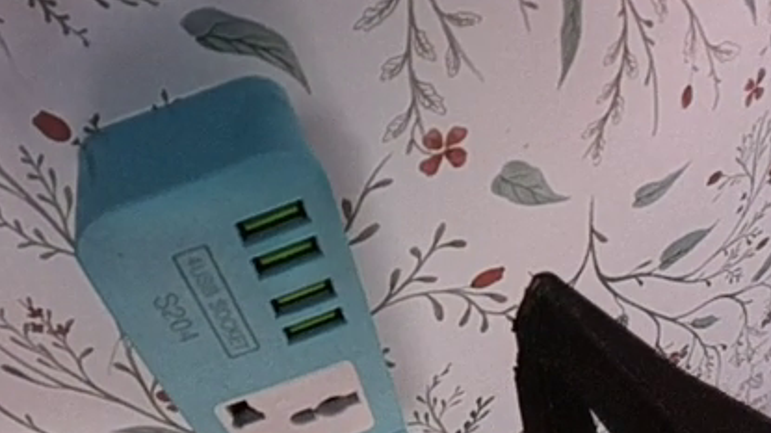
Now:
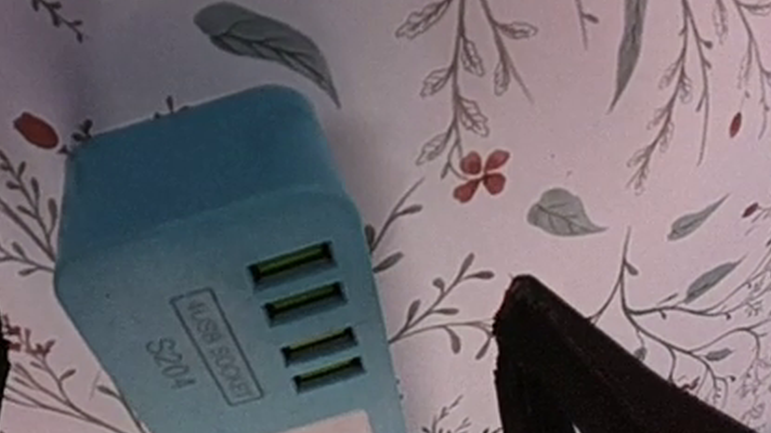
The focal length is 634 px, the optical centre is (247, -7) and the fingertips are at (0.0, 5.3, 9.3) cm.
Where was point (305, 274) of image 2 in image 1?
[286, 230]
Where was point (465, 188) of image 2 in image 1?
[430, 162]
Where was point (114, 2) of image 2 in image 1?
[113, 12]
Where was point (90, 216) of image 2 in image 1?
[101, 190]
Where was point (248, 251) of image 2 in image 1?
[235, 211]
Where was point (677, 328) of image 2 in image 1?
[656, 295]
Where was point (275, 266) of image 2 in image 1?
[260, 224]
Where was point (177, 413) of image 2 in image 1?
[184, 367]
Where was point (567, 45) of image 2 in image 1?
[511, 30]
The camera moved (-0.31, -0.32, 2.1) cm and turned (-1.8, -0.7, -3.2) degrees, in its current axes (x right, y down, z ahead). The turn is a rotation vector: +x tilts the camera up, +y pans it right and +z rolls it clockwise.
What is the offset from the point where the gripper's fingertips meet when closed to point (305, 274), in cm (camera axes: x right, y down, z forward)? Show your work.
In image 1: (286, 230)
Lens distortion: too large to triangulate
Estimated depth ≈ 9.2 cm
Right of the camera ≈ 0.9 cm
Down from the camera ≈ 4.4 cm
From the fingertips = (right, down, depth) - fingertips = (0.9, 4.4, 9.2) - (0.0, 5.3, 9.3) = (0.9, -0.9, -0.1) cm
Between the fingers? yes
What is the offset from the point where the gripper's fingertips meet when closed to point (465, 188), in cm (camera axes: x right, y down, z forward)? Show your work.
In image 1: (430, 162)
Lens distortion: too large to triangulate
Estimated depth ≈ 13.0 cm
Right of the camera ≈ 4.8 cm
Down from the camera ≈ 4.3 cm
From the fingertips = (right, down, depth) - fingertips = (4.8, 4.3, 13.0) - (0.0, 5.3, 9.3) = (4.8, -1.0, 3.7) cm
Between the fingers? no
